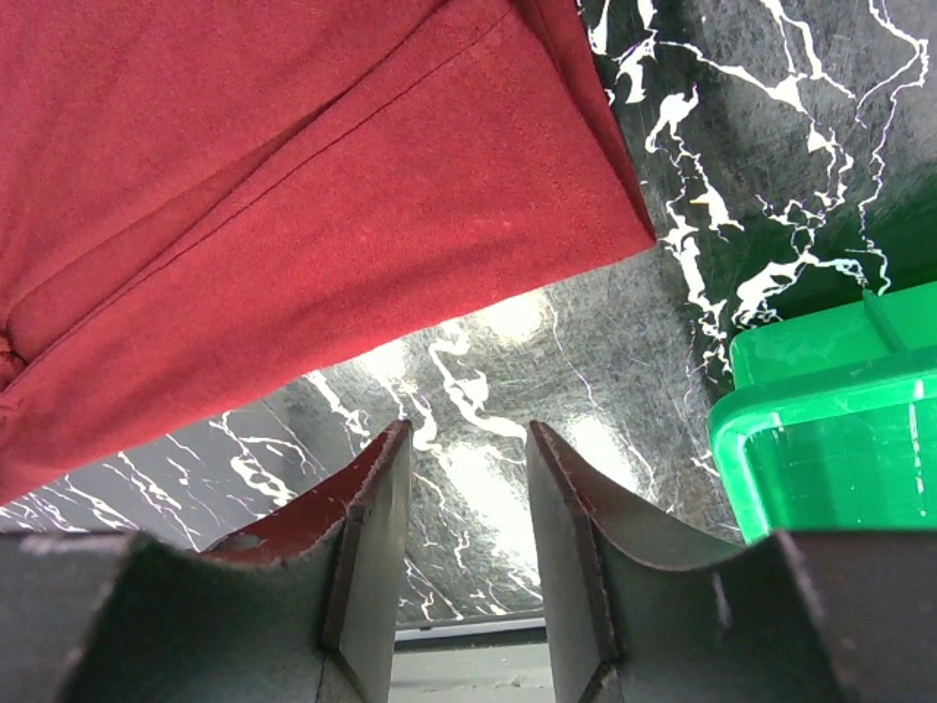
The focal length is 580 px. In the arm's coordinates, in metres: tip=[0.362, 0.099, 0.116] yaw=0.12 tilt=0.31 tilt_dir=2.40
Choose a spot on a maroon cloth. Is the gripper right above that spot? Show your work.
Maroon cloth: at (252, 191)
Going straight down, the gripper lands at: (523, 255)
Error right in the image ≈ -0.112 m
Error up in the image ≈ 0.022 m
Image right, in the arm's axes = (cos(yaw), sin(yaw)) = (cos(0.12), sin(0.12)) = (0.993, 0.120)
Image up, in the arm's axes = (-sin(yaw), cos(yaw)) = (-0.120, 0.993)
Move = error right * image right + error up * image up = -0.112 * (0.993, 0.120) + 0.022 * (-0.120, 0.993) = (-0.114, 0.008) m
New position = tip + move = (0.362, 0.099) + (-0.114, 0.008) = (0.248, 0.107) m
Distance to move = sqrt((-0.114)^2 + 0.008^2) = 0.114 m
Lined up (within 0.02 m)? 0.114 >= 0.02, so no
